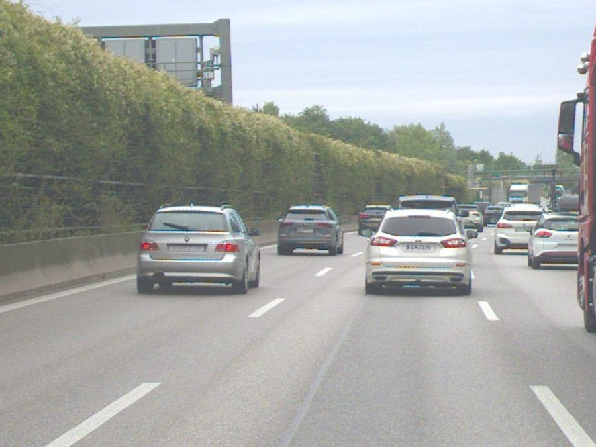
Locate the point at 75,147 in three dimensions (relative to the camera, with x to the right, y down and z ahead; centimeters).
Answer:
(-414, -141, 4321)

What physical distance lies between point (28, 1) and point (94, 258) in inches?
220

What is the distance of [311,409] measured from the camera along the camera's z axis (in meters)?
17.1

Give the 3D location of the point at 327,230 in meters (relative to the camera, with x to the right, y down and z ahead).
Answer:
(0.85, 0.20, 65.65)

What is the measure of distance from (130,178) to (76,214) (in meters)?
9.95

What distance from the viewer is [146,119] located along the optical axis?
5228cm

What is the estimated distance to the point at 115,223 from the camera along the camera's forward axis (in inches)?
1927

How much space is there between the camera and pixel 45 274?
3696cm

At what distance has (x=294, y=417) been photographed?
16.4 m

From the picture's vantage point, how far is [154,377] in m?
19.9

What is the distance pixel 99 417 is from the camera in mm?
16249

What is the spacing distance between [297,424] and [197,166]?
45742 millimetres

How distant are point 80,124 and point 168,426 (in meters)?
29.0

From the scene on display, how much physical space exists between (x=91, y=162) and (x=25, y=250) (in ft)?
33.3

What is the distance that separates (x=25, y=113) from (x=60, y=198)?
149 inches

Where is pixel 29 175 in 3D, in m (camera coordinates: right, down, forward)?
(-4.45, -0.79, 38.56)

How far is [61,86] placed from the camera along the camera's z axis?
1648 inches

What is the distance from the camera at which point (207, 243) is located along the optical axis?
3642 cm
